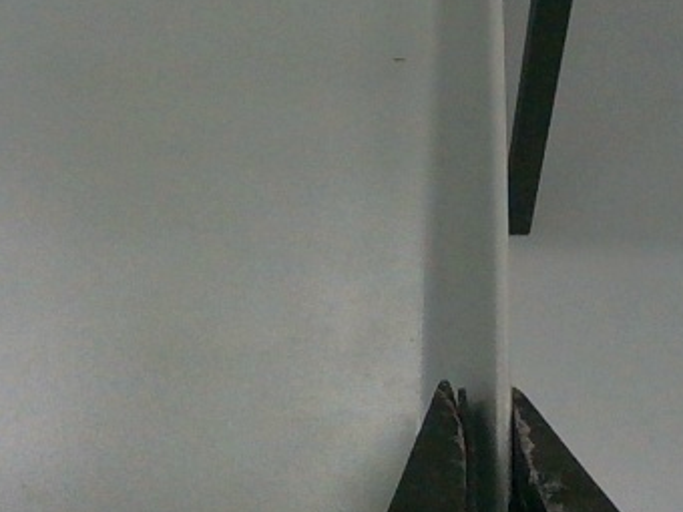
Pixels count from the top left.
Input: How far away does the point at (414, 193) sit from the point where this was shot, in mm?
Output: 121 millimetres
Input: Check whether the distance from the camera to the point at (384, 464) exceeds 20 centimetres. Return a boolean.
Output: false
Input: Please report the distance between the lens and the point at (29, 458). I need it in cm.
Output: 10.4 centimetres
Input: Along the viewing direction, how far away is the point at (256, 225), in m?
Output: 0.119 metres
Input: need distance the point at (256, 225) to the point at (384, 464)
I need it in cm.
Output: 3.9 centimetres
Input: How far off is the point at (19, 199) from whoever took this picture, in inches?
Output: 4.7 inches
